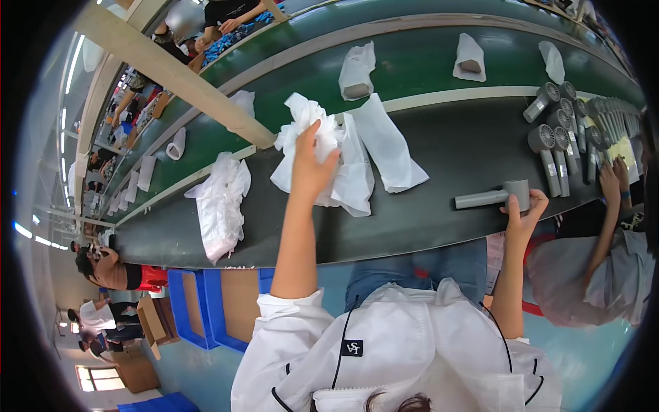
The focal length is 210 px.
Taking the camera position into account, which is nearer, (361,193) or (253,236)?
(361,193)

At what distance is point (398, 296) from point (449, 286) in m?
0.12

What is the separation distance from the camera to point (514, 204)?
0.893 ft

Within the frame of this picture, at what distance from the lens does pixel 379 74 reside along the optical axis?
460 mm

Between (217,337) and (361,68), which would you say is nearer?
(361,68)

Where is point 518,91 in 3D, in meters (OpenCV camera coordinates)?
(0.451, -0.285, 0.324)

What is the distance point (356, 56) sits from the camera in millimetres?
442

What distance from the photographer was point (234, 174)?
52.8cm

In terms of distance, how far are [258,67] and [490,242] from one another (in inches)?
51.38

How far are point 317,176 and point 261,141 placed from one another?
0.707 feet

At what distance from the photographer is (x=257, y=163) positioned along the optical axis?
52.7cm

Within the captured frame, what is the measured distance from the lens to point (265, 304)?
324mm

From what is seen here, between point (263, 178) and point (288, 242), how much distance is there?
0.752 feet

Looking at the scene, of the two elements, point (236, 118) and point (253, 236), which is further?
point (253, 236)

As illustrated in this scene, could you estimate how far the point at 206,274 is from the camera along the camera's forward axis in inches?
40.46

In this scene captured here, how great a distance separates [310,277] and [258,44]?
4.456 ft

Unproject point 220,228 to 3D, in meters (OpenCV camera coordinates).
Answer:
(-0.286, 0.058, 0.449)

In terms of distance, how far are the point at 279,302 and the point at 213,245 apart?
0.993 ft

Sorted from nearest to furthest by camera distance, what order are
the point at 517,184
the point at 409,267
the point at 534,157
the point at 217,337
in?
the point at 517,184 → the point at 534,157 → the point at 409,267 → the point at 217,337

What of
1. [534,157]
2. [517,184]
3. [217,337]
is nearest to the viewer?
[517,184]

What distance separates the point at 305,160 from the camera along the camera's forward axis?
366 millimetres

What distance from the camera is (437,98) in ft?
1.29

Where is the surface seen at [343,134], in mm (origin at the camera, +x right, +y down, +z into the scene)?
(7, -143, 417)
